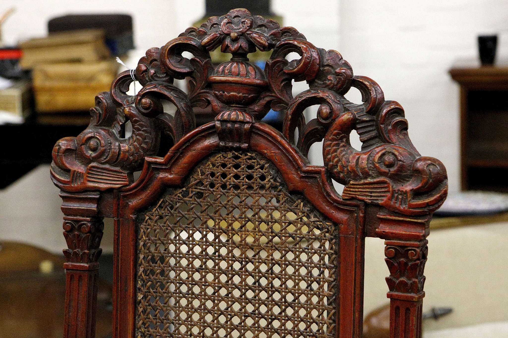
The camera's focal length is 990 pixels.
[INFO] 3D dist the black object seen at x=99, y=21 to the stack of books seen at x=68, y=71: 0.5m
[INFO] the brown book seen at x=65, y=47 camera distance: 2.7m
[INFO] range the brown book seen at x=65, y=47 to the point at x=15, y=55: 0.3m
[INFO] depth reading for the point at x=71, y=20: 3.1m
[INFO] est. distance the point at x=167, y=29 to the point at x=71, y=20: 0.4m
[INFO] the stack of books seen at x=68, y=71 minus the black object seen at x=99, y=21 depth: -0.5m
